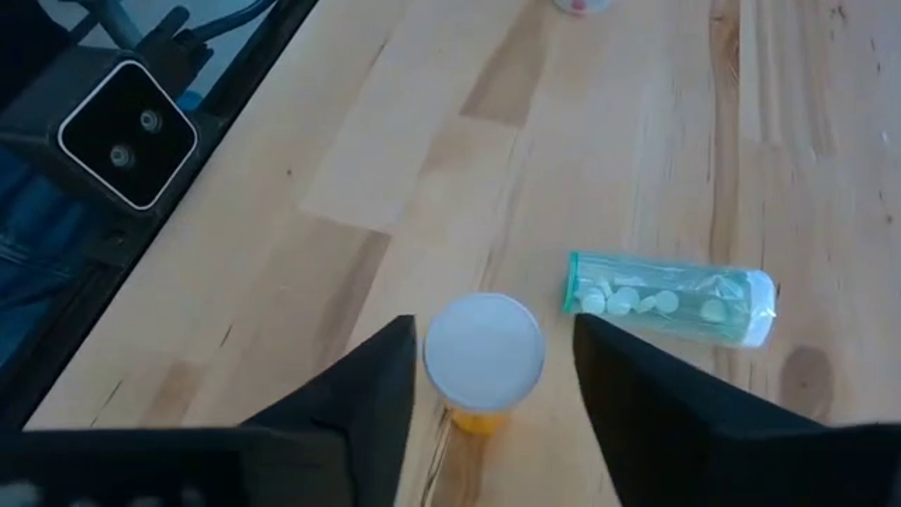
true width of the white cap @ column 483, row 351 ... 26 millimetres
depth to the white cap @ column 483, row 351 ... 99 millimetres
